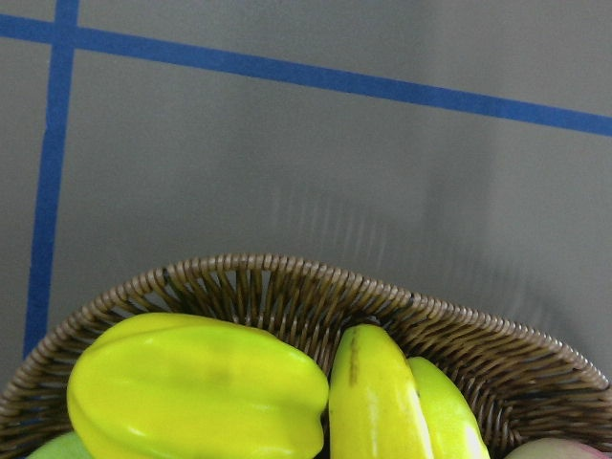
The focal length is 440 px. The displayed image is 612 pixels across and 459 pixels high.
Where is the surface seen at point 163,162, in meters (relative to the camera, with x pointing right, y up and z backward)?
(-0.068, 0.032, -0.212)

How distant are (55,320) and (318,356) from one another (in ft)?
0.426

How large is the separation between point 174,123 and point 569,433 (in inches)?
9.85

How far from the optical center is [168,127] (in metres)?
0.211

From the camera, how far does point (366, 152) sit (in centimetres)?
22.3

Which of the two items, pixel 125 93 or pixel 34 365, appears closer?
pixel 34 365

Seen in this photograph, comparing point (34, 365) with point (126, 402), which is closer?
point (126, 402)

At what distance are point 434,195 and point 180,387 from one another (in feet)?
0.498

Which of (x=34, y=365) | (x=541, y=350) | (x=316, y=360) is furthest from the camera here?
(x=316, y=360)

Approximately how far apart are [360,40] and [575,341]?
20.1 centimetres

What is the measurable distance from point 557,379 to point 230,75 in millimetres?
212

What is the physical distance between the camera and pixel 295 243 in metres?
0.223

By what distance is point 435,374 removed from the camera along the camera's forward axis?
7.58 inches

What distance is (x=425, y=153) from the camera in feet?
0.741

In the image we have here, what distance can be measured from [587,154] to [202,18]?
210 millimetres

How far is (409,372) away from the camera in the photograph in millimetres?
179

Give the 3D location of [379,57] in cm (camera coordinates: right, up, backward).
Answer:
(3.6, 8.4, -21.8)

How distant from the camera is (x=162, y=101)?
20.9 cm

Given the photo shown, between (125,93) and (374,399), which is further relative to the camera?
(125,93)

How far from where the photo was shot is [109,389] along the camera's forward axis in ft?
0.501

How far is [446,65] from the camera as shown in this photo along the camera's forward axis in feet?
0.729

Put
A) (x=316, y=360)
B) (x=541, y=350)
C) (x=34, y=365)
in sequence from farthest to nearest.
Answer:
(x=316, y=360)
(x=541, y=350)
(x=34, y=365)

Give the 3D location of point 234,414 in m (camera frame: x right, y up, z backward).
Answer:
(-0.026, -0.067, -0.158)
